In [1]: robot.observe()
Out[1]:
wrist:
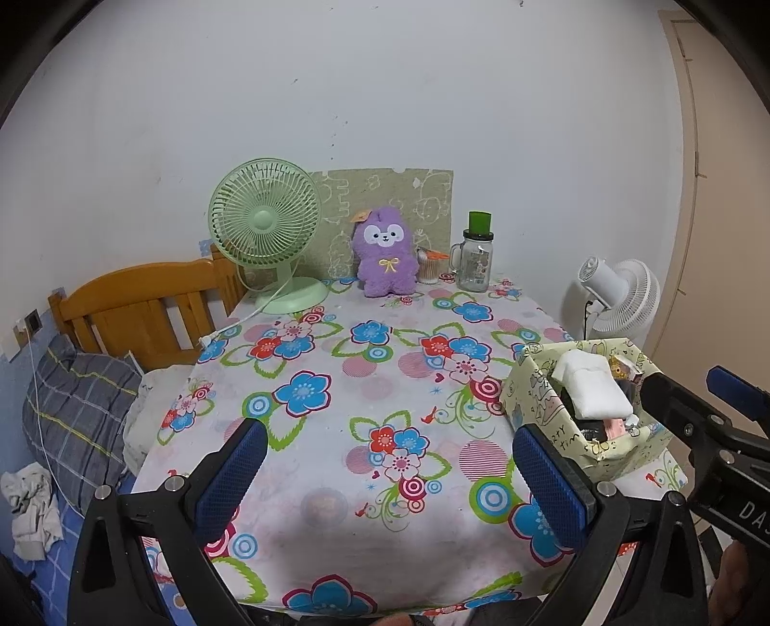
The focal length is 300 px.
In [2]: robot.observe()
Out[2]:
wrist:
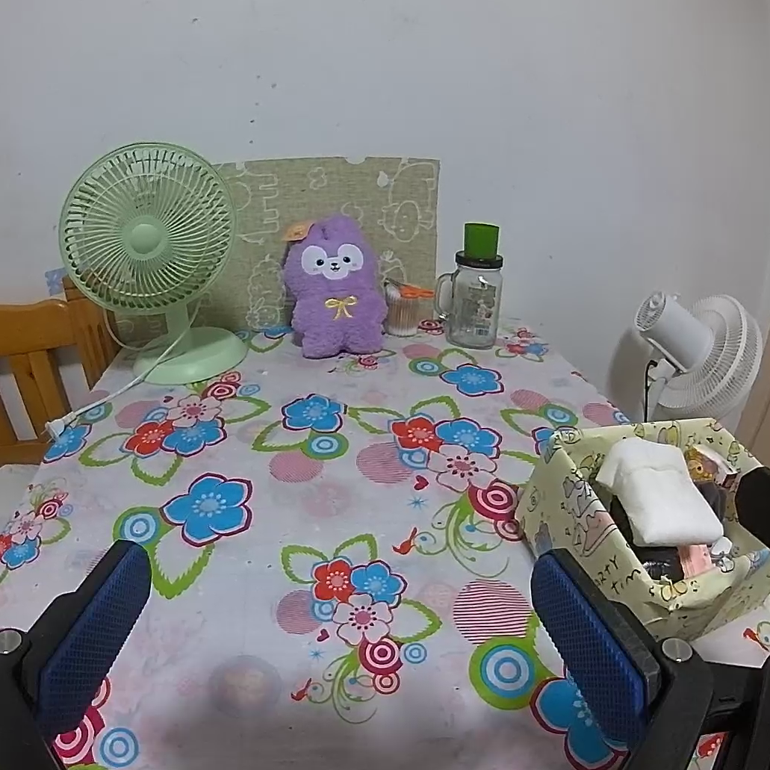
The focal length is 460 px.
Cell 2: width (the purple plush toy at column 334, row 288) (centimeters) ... 14
